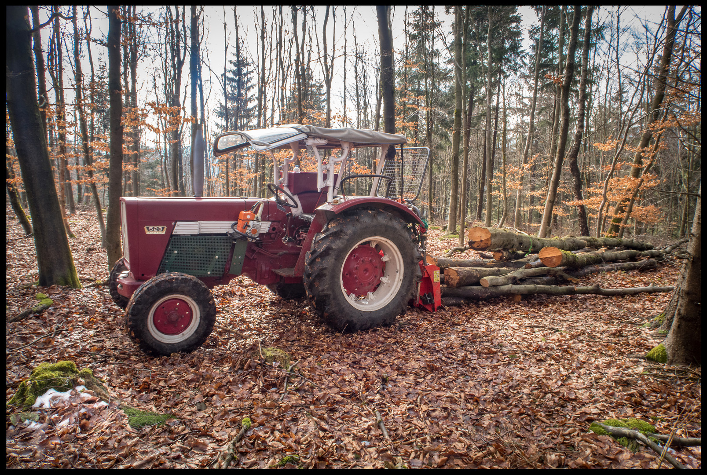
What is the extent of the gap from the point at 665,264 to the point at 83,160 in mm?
18154

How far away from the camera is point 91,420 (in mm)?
2016

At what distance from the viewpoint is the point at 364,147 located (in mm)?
4391

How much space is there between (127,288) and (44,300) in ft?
5.99

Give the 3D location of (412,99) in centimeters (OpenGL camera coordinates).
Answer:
(282, 656, -1558)

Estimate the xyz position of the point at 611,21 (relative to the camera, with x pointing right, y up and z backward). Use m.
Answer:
(9.04, 7.57, -11.46)

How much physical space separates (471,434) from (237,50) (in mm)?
19436

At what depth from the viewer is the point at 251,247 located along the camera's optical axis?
3.86 meters

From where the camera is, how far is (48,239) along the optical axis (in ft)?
14.9

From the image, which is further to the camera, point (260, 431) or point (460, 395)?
point (460, 395)

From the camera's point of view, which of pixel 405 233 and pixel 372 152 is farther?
pixel 372 152

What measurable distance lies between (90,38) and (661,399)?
1050 centimetres

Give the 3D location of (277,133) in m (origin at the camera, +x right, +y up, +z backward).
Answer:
(-0.80, 1.10, -3.46)

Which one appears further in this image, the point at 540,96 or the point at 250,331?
the point at 540,96

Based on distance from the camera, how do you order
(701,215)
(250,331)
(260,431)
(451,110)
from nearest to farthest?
(260,431) → (701,215) → (250,331) → (451,110)

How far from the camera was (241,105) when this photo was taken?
70.4ft

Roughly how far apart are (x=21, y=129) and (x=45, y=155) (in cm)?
37

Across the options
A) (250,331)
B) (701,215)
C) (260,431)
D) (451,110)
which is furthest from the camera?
(451,110)

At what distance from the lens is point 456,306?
4664mm

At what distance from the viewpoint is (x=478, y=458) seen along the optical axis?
1905mm

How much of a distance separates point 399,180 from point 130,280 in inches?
141

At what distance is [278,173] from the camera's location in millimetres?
4336

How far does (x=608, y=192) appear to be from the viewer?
11.3m
